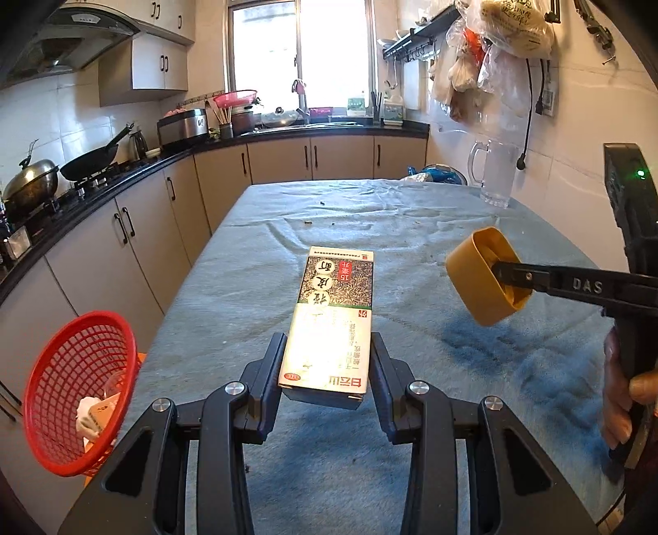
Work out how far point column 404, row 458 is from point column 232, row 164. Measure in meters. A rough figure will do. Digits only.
1.6
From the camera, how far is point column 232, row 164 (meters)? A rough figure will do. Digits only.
1.3
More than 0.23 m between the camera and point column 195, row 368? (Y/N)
N
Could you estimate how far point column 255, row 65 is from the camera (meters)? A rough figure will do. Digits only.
1.4
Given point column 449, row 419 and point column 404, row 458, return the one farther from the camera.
point column 404, row 458
